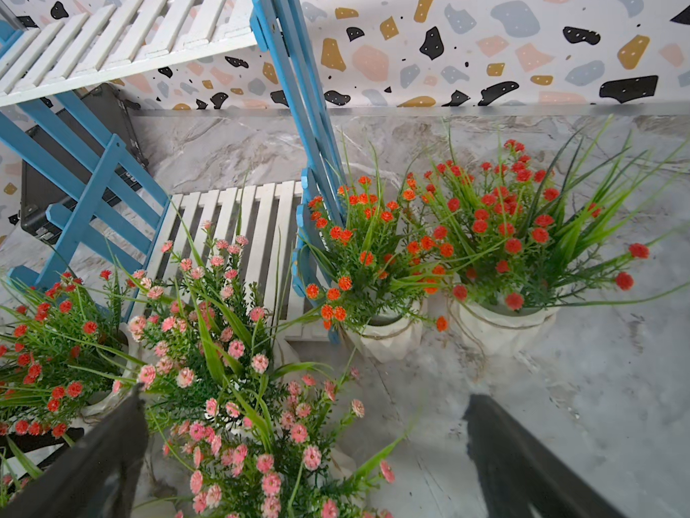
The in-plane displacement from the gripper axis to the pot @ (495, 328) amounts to 15.3 cm right and 11.3 cm down.
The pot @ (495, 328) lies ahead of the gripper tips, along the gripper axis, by 15.3 cm.
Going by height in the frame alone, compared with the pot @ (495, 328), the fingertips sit lower.
